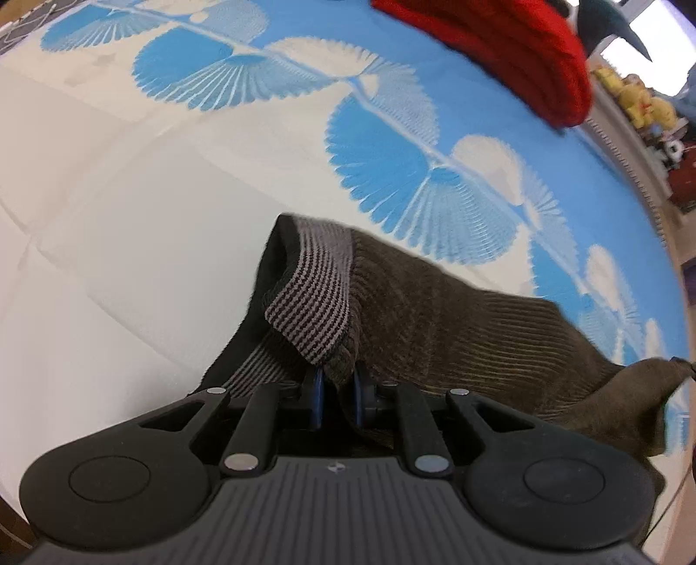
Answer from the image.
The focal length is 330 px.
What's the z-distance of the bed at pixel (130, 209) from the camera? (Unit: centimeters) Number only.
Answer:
21.5
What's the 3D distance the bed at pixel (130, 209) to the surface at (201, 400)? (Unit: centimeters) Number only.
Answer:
20.5
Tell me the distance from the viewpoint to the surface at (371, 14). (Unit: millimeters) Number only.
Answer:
483
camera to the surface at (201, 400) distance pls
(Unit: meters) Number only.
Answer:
0.087
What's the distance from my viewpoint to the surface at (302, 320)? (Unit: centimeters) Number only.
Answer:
12.6
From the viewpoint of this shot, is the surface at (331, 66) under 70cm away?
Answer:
Yes
